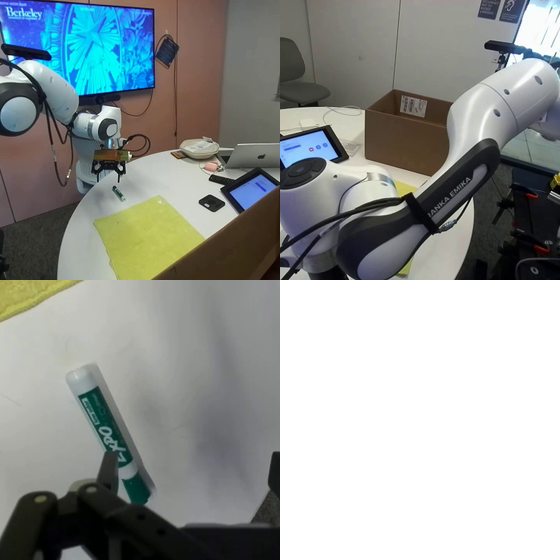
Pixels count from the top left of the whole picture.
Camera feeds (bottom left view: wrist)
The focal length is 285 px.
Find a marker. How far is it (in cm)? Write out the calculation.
Location: (108, 433)
Opposite edges: (79, 368), (146, 502)
Size in the image = √((146 − 79)² + (502 − 368)²) = 150 px
Real size ≈ 12.0 cm
Distance = focal length × real size ÷ size in the image = 285 × 12.0 ÷ 150 = 22.8 cm
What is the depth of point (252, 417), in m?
0.24
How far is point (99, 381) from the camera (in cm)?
22.1
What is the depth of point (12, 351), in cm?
20.7
